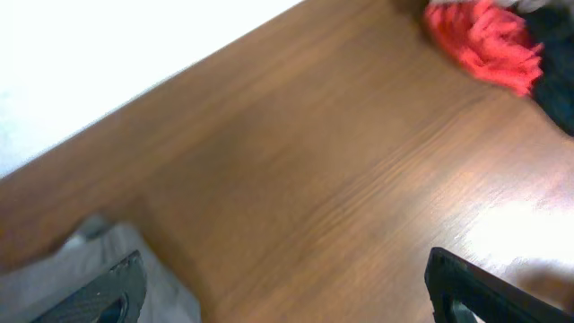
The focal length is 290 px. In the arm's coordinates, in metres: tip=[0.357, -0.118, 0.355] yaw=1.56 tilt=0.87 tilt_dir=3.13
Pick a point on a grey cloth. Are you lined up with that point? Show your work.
Grey cloth: at (39, 285)
Spot straight below the gripper: (285, 285)
Offset right in the picture ≈ -0.313 m
Offset up in the picture ≈ -0.006 m
Picture right, in the arm's axes = (cos(yaw), sin(yaw)) = (cos(1.56), sin(1.56)) = (0.011, 1.000)
Picture up, in the arm's axes = (-sin(yaw), cos(yaw)) = (-1.000, 0.011)
Move = offset right · picture right + offset up · picture up = -0.313 · (0.011, 1.000) + (-0.006) · (-1.000, 0.011) = (0.003, -0.313) m
Goal = tip + move = (0.357, -0.118) + (0.003, -0.313) = (0.360, -0.431) m
Length of the move = √(0.003² + (-0.313)²) = 0.313 m
Lined up (within 0.02 m)? 0.313 ≥ 0.02, so no
